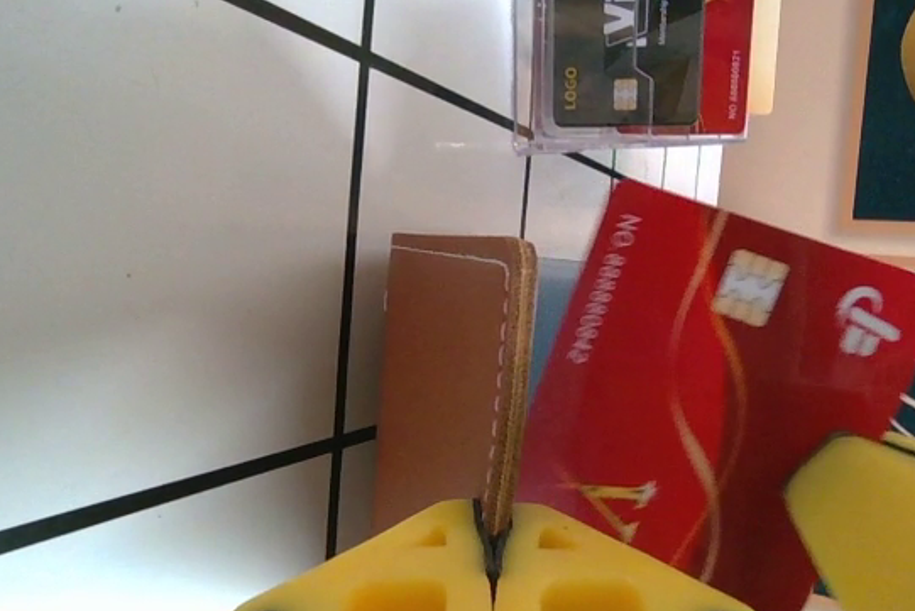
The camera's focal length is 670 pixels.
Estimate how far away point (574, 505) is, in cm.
11.7
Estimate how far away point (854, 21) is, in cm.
60.0
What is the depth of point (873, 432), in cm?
10.4
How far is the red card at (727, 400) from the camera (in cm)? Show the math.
True size ≈ 4.5 cm
Edge pixels: (562, 328), (821, 442)
Size in pixels = sqrt((821 - 562)^2 + (442 - 328)^2) = 283 px
Depth = focal length * true size / size in pixels = 670 * 4.5 / 283 = 10.7 cm
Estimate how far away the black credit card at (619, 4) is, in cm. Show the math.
True size ≈ 5.4 cm
Edge pixels: (554, 2), (702, 8)
Size in pixels = sqrt((702 - 554)^2 + (8 - 2)^2) = 148 px
Depth = focal length * true size / size in pixels = 670 * 5.4 / 148 = 24.4 cm
